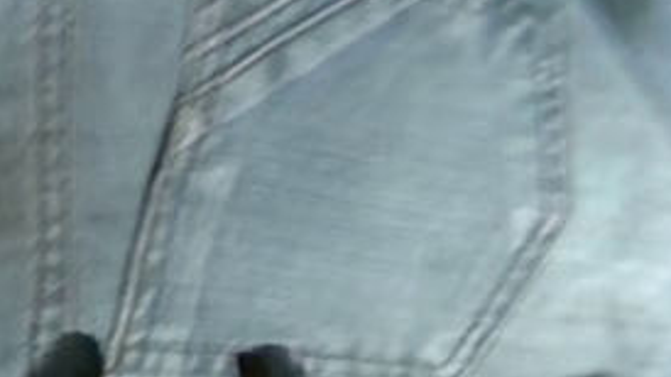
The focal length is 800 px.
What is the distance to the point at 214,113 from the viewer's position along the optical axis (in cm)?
23.5

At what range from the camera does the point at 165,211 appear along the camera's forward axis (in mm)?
239

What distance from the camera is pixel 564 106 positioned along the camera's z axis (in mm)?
280

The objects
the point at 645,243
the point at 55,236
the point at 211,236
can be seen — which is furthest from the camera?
the point at 645,243

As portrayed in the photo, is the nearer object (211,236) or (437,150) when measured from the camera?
(211,236)

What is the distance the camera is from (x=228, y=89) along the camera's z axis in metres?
0.234

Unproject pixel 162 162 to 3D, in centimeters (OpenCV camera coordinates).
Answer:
(-5.1, -0.7, 23.4)

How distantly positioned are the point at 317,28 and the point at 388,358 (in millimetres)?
116

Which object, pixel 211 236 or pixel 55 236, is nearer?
pixel 55 236

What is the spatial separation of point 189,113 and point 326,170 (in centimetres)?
4.9

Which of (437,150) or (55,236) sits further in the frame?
(437,150)

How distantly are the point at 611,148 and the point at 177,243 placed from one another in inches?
5.96

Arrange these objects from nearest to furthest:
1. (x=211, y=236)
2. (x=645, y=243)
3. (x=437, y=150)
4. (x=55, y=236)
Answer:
(x=55, y=236)
(x=211, y=236)
(x=437, y=150)
(x=645, y=243)

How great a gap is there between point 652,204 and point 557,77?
6.4 centimetres

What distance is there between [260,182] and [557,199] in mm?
105

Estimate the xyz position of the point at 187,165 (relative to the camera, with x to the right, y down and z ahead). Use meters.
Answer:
(-0.045, -0.007, 0.237)

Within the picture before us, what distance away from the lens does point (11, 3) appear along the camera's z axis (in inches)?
7.96

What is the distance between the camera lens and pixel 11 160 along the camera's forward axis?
0.215 m

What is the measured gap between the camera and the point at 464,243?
0.283 meters

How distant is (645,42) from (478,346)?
117 millimetres

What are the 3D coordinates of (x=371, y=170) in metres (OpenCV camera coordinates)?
(0.010, -0.006, 0.262)

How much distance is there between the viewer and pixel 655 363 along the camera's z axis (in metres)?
0.327

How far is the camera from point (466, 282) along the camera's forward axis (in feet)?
0.943
